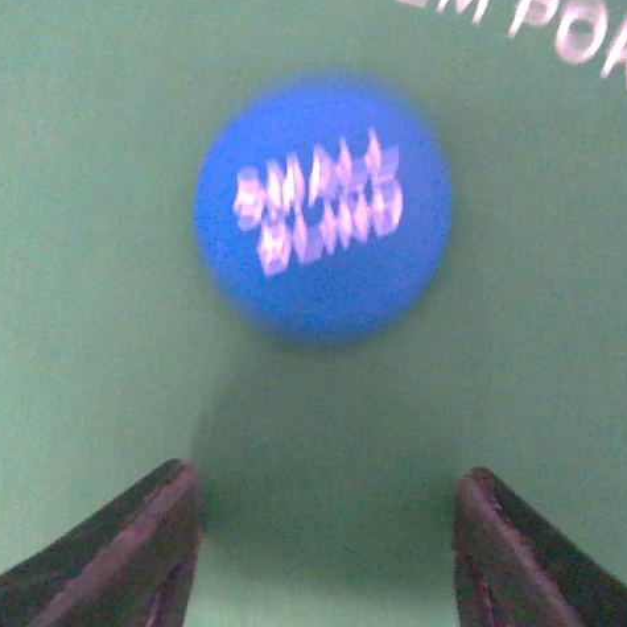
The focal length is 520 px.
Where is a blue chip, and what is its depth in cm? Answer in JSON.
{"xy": [322, 214], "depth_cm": 8.9}
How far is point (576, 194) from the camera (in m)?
0.099
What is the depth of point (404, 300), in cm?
9.3
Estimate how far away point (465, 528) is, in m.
0.084
